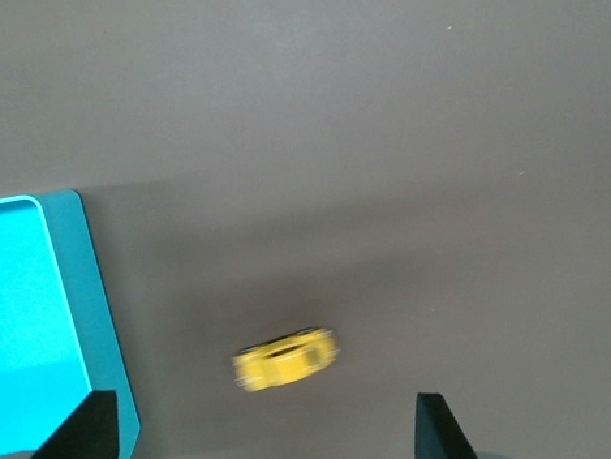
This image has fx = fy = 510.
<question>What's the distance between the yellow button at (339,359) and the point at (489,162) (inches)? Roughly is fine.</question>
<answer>No yellow button visible.</answer>
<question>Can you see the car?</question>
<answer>Yes.</answer>
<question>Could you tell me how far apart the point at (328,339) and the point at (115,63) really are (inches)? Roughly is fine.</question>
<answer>Roughly 15 inches.</answer>
